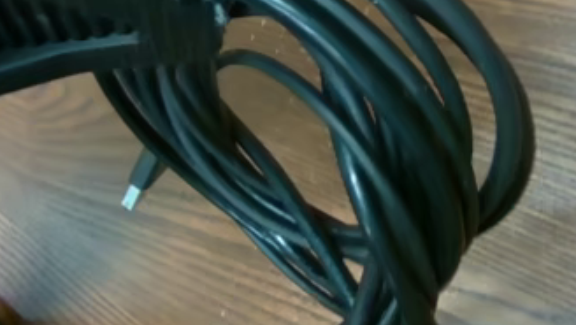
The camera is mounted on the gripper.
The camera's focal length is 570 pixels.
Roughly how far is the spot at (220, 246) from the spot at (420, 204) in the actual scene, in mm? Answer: 234 mm
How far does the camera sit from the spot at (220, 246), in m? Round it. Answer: 0.33 m
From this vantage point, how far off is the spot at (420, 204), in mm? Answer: 103 mm
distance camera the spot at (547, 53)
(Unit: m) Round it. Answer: 0.22 m
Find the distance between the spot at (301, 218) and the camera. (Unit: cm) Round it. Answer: 13 cm
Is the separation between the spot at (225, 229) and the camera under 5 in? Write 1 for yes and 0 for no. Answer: 0
